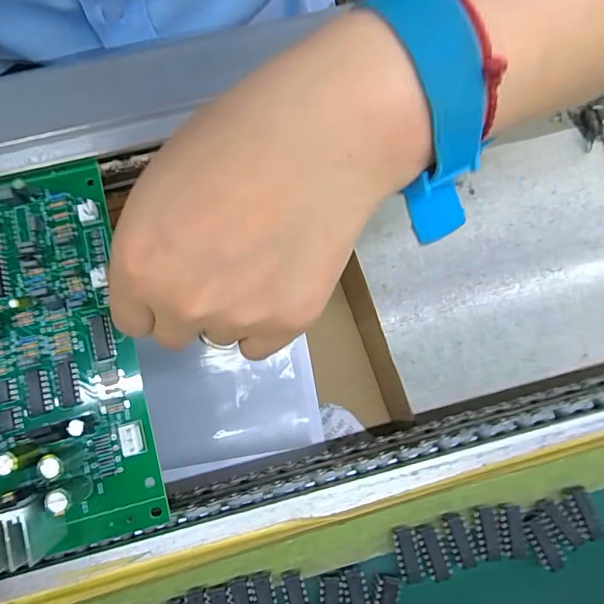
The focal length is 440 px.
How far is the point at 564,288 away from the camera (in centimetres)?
32.6

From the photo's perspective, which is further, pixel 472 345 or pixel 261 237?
pixel 472 345

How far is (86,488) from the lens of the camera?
178 millimetres

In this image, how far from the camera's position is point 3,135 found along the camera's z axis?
0.298m

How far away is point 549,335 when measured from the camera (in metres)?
0.320

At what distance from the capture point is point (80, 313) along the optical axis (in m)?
0.189

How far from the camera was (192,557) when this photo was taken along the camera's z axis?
0.564 ft

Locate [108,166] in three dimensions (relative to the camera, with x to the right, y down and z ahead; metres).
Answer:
(-0.093, -0.065, 0.203)

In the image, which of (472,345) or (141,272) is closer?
(141,272)

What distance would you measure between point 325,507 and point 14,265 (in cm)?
17.1

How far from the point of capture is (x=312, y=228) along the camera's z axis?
0.433 ft

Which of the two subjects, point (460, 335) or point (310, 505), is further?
point (460, 335)

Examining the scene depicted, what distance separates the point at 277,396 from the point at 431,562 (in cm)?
13.6

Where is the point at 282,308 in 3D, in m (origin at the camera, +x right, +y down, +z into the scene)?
(-0.007, 0.002, 0.142)

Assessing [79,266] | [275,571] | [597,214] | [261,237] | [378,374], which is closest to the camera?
[261,237]

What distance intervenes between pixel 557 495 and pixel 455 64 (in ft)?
0.539

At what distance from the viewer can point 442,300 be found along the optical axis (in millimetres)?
316

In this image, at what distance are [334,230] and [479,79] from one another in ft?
0.185

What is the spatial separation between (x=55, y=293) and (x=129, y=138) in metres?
0.111

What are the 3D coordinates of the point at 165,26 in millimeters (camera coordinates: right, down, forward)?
(-73, -146, 226)

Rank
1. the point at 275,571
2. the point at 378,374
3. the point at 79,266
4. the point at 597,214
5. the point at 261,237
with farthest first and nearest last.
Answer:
1. the point at 597,214
2. the point at 378,374
3. the point at 79,266
4. the point at 275,571
5. the point at 261,237

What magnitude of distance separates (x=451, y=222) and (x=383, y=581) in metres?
0.134

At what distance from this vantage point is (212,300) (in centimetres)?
13.7
